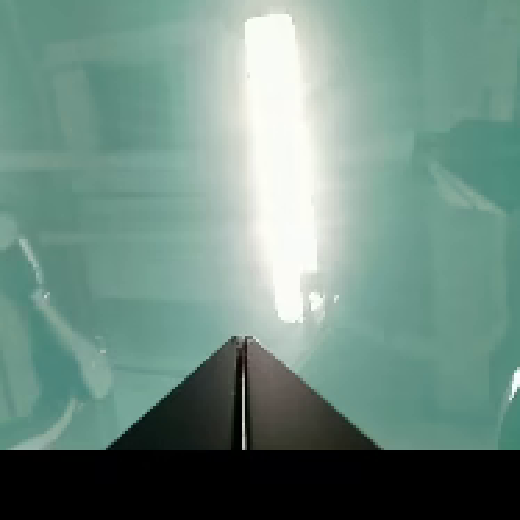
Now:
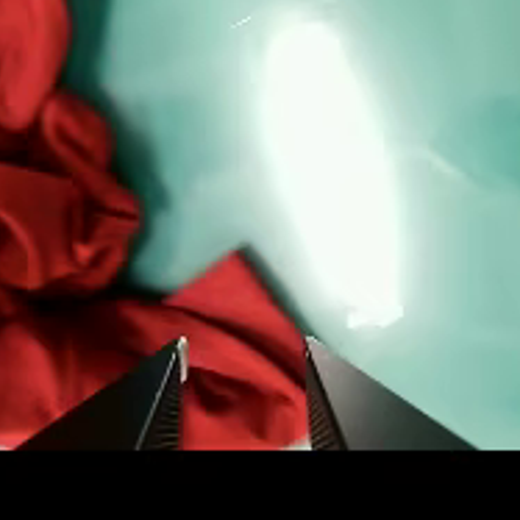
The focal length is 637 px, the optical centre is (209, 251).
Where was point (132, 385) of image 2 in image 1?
on the gripper
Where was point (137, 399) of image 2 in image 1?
on the gripper
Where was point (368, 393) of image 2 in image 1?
on the gripper
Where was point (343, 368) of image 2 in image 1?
on the gripper
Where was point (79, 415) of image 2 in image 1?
on the gripper
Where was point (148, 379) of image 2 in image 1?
on the gripper
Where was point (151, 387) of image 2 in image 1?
on the gripper
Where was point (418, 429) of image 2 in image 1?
on the gripper
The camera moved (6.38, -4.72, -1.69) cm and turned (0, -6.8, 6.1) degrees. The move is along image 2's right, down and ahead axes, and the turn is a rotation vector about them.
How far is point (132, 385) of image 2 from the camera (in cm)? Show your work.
Match in image 1: it moves with the camera, so can't triangulate
Estimated depth: about 15.9 cm
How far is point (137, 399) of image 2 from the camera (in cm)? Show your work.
Match in image 1: it moves with the camera, so can't triangulate
Estimated depth: about 15.1 cm
